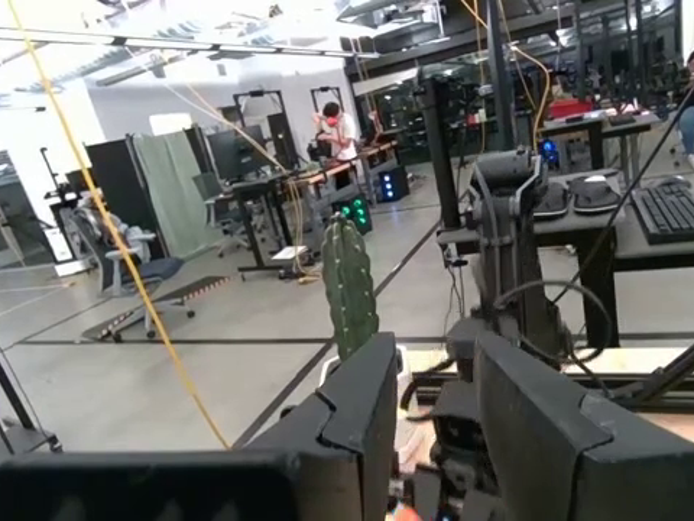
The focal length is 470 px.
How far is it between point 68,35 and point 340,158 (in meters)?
2.592

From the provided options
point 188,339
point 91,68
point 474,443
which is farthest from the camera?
point 91,68

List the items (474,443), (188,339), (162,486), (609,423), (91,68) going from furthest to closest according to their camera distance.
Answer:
(91,68), (188,339), (474,443), (609,423), (162,486)

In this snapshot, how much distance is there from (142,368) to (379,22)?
4.181 metres

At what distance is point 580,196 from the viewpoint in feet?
4.011

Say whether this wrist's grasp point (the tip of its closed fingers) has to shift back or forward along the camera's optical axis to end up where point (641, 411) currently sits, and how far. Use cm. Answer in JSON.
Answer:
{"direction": "forward", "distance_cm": 54.0}

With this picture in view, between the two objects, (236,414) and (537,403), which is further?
(236,414)

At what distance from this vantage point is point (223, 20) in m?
4.791

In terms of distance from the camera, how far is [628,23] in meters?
4.157

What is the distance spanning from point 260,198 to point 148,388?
2380 millimetres

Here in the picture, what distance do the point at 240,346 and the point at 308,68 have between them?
11.588 feet

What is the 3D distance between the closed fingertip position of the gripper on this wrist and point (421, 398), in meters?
0.730

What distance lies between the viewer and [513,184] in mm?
517

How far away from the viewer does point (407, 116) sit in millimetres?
5250

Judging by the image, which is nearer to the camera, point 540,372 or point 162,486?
point 162,486

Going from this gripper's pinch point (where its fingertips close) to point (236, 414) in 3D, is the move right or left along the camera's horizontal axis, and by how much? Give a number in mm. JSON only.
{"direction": "left", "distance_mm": 568}

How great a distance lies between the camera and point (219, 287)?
15.053 ft

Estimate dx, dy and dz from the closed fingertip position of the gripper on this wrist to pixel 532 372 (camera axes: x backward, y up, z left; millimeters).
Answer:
(30, 1, -13)

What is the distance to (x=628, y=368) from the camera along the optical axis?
73.4 centimetres

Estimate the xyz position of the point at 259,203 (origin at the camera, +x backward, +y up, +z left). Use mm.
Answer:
(-4900, 585, 885)

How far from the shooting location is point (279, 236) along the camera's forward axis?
494.8 centimetres

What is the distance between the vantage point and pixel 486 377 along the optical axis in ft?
0.298

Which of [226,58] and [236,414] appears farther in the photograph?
[226,58]

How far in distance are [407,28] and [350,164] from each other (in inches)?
63.14

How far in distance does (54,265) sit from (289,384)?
4.030 m

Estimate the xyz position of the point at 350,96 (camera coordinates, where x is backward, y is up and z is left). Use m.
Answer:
(-5.429, 1.895, -0.052)

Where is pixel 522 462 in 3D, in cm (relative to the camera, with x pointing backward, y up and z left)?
(-7.3, -3.3, -2.9)
